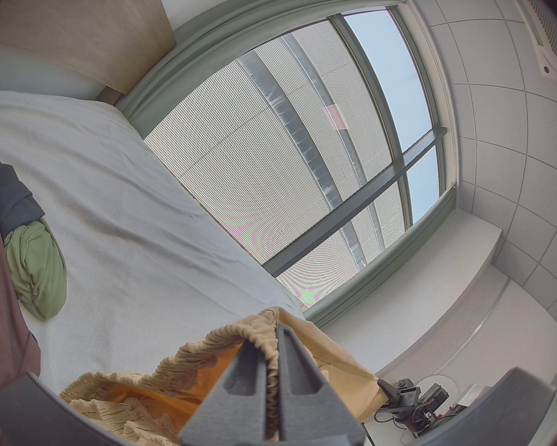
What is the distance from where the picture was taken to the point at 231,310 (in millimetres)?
541

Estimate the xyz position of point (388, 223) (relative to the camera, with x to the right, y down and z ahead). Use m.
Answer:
(1.221, -0.009, 1.803)

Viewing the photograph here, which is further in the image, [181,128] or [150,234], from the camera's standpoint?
[181,128]

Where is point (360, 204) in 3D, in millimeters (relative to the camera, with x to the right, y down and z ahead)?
(718, -163, 1474)

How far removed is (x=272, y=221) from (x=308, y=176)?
18.06 inches

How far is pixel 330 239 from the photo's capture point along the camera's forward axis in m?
1.55

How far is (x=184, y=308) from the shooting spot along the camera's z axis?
36.2 cm

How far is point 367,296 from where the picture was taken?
1.91 m

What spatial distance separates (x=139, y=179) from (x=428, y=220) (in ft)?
8.83

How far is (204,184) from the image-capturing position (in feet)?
3.64

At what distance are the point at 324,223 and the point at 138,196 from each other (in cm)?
136.7

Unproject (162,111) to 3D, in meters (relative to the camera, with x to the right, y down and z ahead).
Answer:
(-0.620, -0.621, 0.762)

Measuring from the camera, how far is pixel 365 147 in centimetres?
143.6

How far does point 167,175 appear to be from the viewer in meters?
0.81

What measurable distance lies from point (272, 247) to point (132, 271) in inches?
49.26

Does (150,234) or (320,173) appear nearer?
(150,234)

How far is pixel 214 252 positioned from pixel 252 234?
0.64 meters

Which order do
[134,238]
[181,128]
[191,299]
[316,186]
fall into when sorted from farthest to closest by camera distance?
1. [316,186]
2. [181,128]
3. [191,299]
4. [134,238]

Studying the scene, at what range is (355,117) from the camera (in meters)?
1.29

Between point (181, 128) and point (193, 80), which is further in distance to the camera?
point (181, 128)

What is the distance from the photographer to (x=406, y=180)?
1647mm

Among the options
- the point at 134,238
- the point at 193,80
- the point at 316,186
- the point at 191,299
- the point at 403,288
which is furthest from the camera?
the point at 403,288

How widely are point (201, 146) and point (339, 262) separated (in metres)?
1.57
